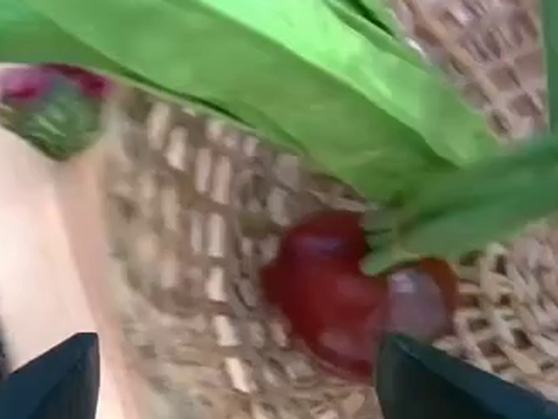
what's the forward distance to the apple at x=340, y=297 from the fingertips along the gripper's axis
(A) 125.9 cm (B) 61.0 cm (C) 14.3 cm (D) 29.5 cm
C
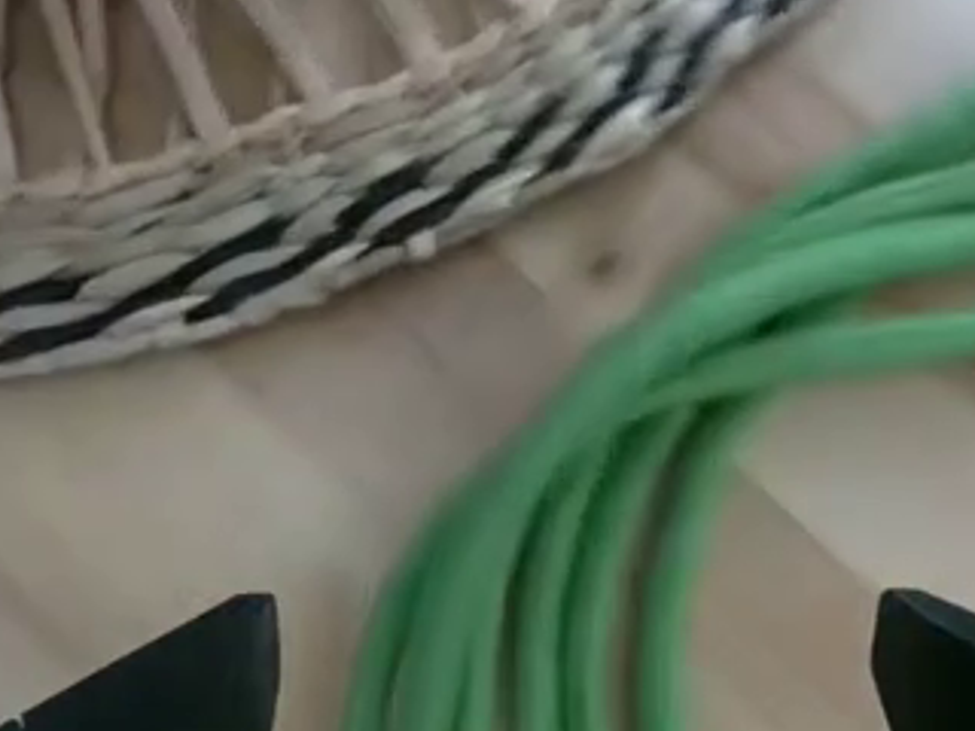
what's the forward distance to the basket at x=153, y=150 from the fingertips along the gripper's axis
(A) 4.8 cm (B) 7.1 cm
B
